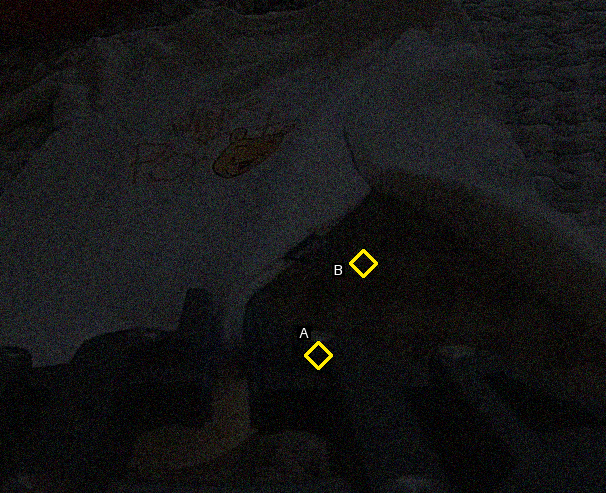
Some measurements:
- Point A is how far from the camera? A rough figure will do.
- About 0.10 m.
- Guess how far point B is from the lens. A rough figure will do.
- It's 0.33 m away.
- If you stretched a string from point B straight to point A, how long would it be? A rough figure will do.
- approx 0.24 m
